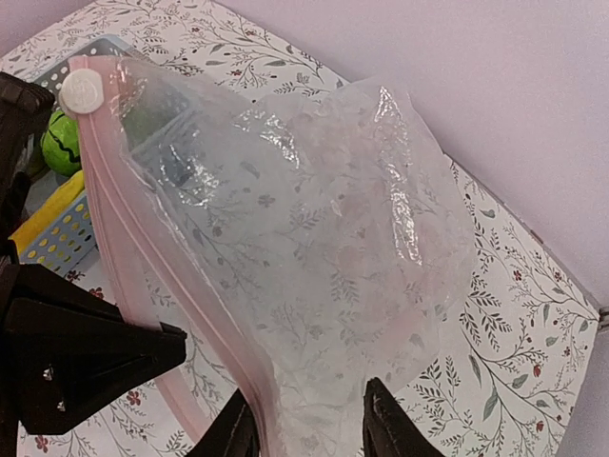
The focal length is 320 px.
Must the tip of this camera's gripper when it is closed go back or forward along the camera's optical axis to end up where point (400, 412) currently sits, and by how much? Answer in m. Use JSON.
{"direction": "back", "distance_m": 0.024}

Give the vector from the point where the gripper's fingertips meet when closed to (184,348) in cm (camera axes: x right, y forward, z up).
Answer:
(-5.5, 3.5, -0.1)

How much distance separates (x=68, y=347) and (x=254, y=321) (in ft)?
0.663

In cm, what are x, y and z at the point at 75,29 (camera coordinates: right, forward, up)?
(-43.3, 42.3, 37.0)

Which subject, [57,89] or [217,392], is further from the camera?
[57,89]

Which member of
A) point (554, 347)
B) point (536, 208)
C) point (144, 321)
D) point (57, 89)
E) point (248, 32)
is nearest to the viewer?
point (144, 321)

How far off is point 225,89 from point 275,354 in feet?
1.082

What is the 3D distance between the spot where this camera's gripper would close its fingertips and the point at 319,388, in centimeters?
20.0

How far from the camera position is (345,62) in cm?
44.0

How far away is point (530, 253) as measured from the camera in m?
0.375

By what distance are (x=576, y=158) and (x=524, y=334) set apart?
0.746 ft

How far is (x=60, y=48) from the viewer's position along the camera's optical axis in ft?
1.305

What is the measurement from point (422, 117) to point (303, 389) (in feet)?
1.237

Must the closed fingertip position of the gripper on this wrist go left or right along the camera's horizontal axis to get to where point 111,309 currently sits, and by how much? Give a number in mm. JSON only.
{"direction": "left", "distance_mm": 81}

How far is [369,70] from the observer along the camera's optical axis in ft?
1.396

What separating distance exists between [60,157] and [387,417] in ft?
1.114

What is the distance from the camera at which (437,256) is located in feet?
1.105

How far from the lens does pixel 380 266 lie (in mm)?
321

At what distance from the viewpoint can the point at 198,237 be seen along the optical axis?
306mm

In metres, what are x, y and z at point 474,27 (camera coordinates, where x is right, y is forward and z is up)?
(0.190, 0.285, 0.225)

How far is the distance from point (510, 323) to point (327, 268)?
239mm

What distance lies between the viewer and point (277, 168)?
0.345 m

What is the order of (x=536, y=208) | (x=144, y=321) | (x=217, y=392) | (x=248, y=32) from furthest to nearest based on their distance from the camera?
(x=248, y=32), (x=536, y=208), (x=217, y=392), (x=144, y=321)

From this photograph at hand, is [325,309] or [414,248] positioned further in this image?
[414,248]

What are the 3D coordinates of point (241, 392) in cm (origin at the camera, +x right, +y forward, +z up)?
(-1.8, 8.1, -4.7)

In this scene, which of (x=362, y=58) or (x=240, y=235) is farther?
(x=362, y=58)

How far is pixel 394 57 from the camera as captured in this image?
0.384m
